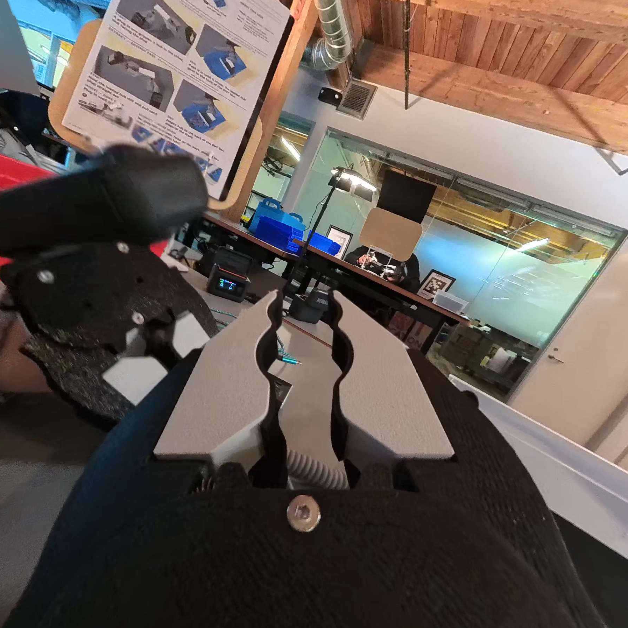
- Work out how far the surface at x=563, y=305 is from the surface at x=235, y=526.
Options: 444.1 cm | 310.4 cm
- 444.1 cm
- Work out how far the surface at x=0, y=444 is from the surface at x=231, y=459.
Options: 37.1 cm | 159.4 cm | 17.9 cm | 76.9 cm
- 17.9 cm
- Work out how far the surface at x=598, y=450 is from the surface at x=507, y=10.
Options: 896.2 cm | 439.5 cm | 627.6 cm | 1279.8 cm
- 439.5 cm
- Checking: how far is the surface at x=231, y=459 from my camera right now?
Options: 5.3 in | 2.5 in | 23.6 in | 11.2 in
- 2.5 in
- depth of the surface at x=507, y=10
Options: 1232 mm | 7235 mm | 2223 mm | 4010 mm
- 2223 mm
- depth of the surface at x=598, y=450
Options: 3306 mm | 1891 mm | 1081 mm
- 3306 mm
